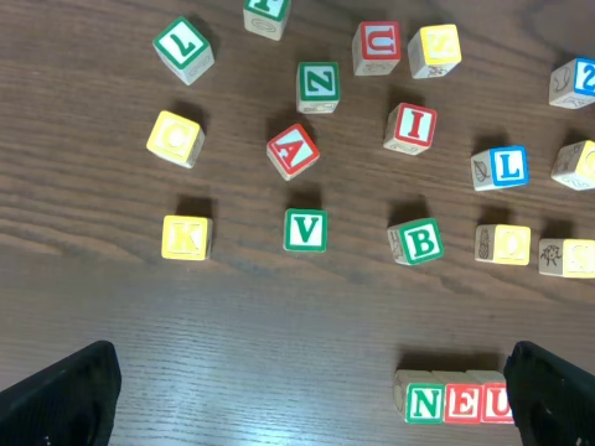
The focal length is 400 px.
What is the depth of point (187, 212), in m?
0.314
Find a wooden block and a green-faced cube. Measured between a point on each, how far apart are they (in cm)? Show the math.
Wooden block: pixel (412, 119), depth ≈ 30.6 cm
Green-faced cube: pixel (319, 93), depth ≈ 29.9 cm
Difference in the image plane ≈ 7.3 cm
Depth difference = 30.6 − 29.9 = 0.7 cm
Total distance = √(difference in the image plane² + depth difference²) = √(7.3² + 0.7²) = 7.3 cm
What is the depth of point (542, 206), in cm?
34.8
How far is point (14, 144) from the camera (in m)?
0.302
